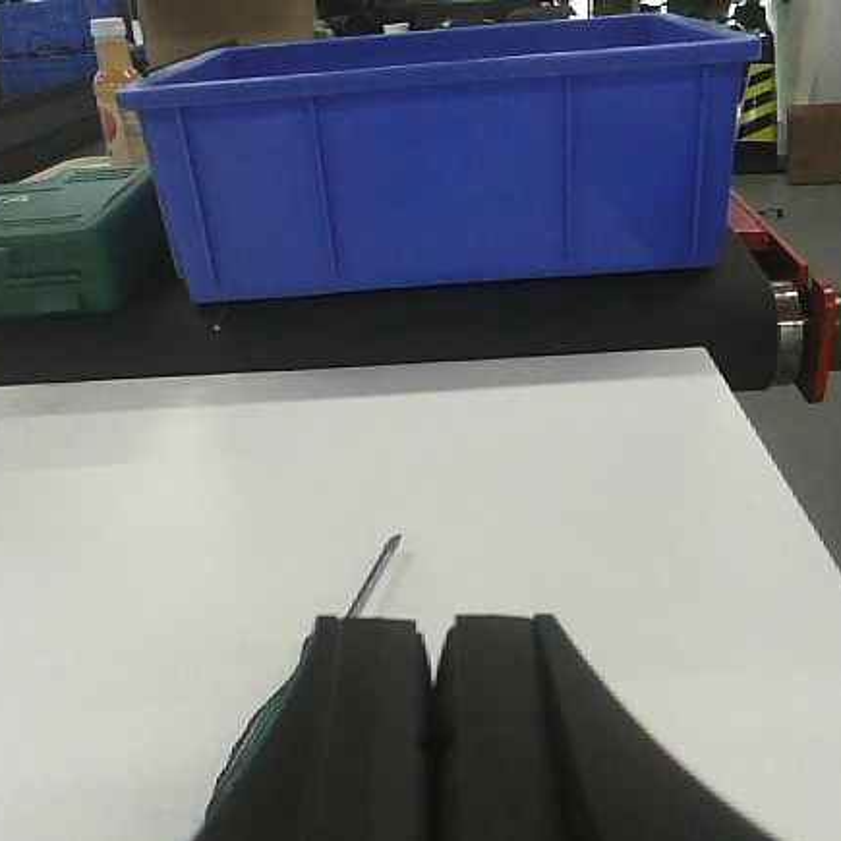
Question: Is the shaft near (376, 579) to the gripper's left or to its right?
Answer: left

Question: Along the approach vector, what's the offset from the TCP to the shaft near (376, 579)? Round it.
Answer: roughly 0.33 metres

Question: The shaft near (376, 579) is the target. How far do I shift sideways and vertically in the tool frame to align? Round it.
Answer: left by 0.03 metres, down by 0.18 metres

